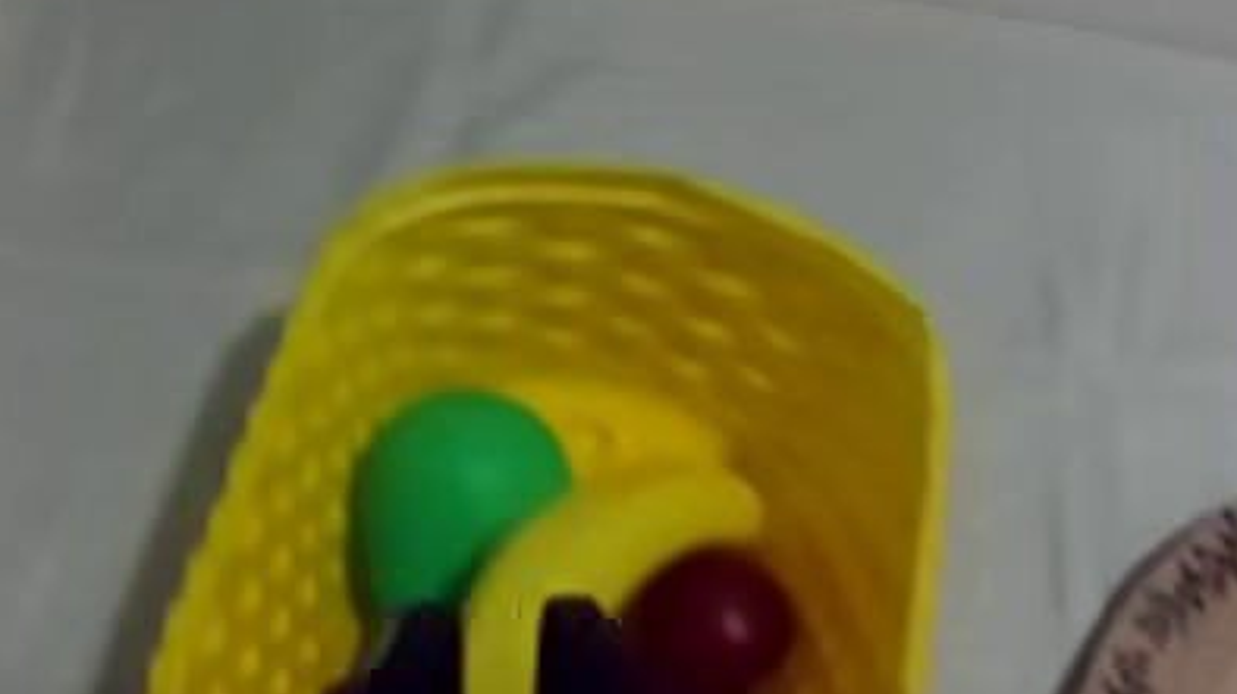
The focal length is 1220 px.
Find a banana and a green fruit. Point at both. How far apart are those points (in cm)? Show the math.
Banana: at (604, 551), depth ≈ 35.8 cm
Green fruit: at (456, 497), depth ≈ 37.9 cm
Gap across the image ≈ 4.6 cm
Depth gap = 37.9 − 35.8 = 2.1 cm
Total distance = √(gap across the image² + depth gap²) = √(4.6² + 2.1²) = 5.1 cm
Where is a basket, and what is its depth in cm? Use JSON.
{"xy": [849, 438], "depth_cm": 38.2}
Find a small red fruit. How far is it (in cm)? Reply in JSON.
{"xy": [717, 617], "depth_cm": 36.3}
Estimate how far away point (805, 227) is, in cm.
36.9
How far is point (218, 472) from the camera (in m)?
0.456
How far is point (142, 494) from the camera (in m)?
0.452
